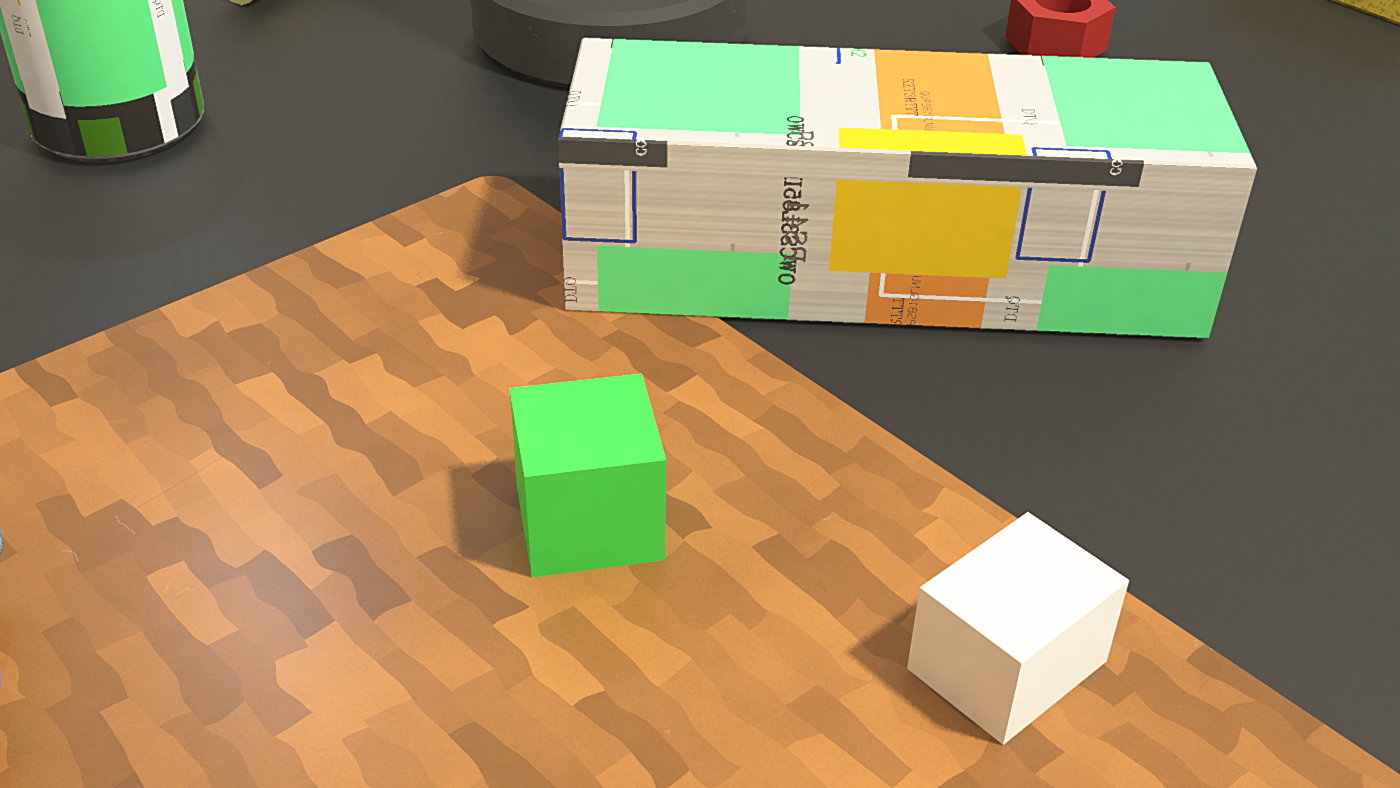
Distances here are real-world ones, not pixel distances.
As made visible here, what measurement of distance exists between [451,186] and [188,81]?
11.2 cm

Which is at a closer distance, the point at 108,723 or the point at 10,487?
the point at 108,723

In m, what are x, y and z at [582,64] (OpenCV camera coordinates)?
(-0.039, -0.110, 0.512)

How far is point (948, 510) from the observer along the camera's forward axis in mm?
444

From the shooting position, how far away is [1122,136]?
1.579 feet

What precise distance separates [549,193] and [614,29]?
85 millimetres

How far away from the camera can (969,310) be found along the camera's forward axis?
50.7 cm

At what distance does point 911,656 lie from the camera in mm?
393

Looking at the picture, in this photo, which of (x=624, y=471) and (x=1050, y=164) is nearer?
(x=624, y=471)

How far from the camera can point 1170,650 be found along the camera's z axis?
0.404 metres

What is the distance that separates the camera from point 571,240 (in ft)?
1.632

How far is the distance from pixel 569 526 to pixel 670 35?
28.2cm

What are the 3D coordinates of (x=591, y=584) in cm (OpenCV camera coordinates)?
(-2.9, 5.2, 41.8)

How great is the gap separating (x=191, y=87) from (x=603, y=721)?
0.339m

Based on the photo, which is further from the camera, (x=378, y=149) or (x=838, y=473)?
(x=378, y=149)

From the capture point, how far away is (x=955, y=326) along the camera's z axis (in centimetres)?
51.2

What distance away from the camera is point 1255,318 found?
1.715ft

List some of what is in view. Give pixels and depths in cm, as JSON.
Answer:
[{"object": "box", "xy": [899, 187], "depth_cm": 47.9}]
